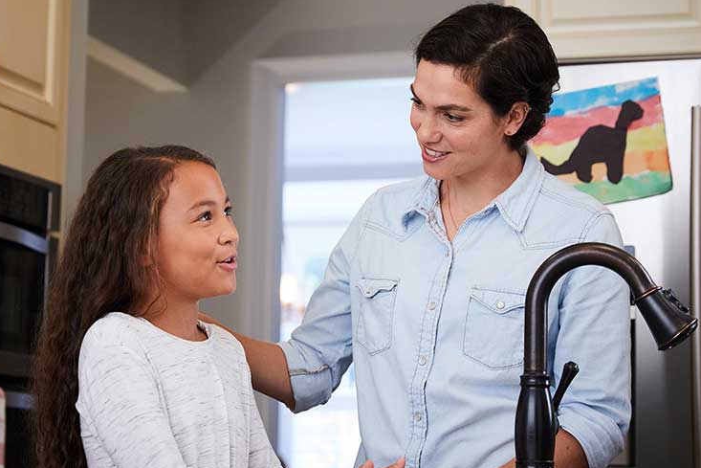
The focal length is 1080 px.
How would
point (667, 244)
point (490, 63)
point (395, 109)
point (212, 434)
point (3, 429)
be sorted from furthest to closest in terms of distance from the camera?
point (395, 109) > point (667, 244) > point (3, 429) > point (490, 63) > point (212, 434)

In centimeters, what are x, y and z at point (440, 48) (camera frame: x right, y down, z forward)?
(13, -27, 160)

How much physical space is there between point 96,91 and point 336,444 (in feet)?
14.7

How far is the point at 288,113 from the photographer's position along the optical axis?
726 centimetres

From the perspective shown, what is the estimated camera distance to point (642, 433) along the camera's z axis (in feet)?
8.36

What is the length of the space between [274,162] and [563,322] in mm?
2866

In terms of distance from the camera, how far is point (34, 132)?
2.91m

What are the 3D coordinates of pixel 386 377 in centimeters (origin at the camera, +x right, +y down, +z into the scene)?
(5, 21, 161)

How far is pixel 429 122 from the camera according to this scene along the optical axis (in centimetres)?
158

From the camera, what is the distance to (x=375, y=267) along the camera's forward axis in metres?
1.68

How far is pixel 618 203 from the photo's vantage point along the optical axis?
2.61 m

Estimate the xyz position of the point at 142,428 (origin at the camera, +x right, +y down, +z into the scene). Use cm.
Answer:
(-23, 22, 120)

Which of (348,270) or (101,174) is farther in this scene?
(348,270)

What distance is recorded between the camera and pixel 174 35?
436 centimetres

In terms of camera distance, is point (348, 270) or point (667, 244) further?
point (667, 244)

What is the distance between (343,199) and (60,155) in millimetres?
5487

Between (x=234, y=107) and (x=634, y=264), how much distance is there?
3.32m

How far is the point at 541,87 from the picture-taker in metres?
1.64

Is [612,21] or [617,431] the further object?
[612,21]

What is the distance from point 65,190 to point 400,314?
1.69m

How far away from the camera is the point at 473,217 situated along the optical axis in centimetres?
164

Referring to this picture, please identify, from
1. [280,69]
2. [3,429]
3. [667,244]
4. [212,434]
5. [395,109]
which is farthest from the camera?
[395,109]

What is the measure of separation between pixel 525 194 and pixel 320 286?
0.38 m
